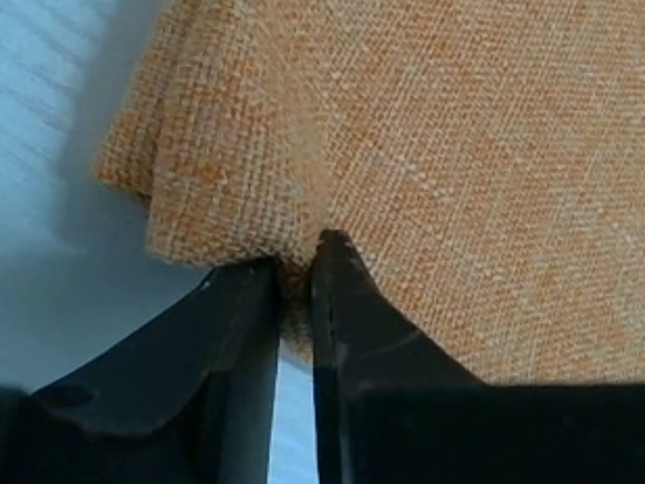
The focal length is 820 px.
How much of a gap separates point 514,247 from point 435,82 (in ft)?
0.135

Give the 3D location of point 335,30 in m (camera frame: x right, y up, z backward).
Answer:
(0.002, 0.038, -0.145)

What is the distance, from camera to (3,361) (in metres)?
0.135

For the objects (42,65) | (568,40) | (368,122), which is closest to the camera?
(42,65)

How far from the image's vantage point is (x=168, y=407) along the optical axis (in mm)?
72

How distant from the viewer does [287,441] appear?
161 millimetres

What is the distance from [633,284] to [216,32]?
0.123 metres

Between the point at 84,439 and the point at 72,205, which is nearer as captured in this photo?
the point at 84,439

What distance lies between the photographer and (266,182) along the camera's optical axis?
13.2cm

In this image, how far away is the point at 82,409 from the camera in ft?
0.237

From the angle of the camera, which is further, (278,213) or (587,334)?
(587,334)

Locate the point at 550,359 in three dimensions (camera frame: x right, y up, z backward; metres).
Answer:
(0.051, -0.026, -0.186)

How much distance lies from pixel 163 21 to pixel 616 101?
110 mm

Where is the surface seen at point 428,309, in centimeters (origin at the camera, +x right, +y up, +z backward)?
(2.2, -1.3, -16.7)

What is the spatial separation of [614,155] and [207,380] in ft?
0.454

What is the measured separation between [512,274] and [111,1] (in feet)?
0.325

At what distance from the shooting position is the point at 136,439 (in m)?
0.042

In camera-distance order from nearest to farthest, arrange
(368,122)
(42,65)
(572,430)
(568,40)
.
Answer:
(572,430) → (42,65) → (368,122) → (568,40)

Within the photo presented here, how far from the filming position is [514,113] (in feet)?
0.561

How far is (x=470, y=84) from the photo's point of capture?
0.538 ft

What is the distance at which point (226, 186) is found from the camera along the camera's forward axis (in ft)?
0.424

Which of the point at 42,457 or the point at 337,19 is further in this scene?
the point at 337,19

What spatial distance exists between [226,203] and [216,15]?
0.030 m
